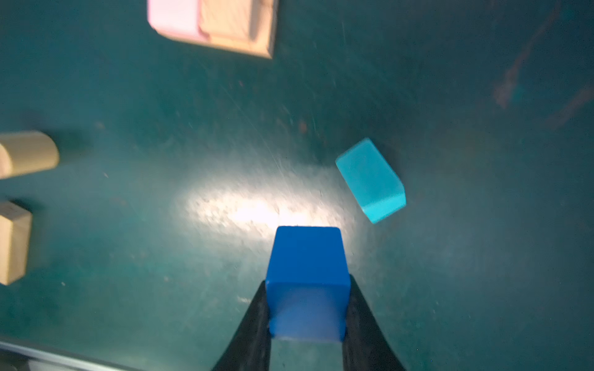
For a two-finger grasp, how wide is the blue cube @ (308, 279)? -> 2.9 centimeters
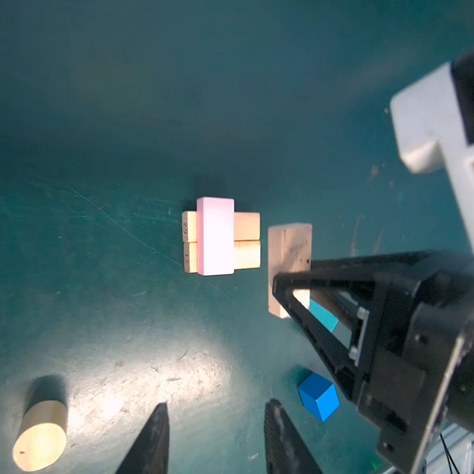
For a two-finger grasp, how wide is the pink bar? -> 3.1 centimeters
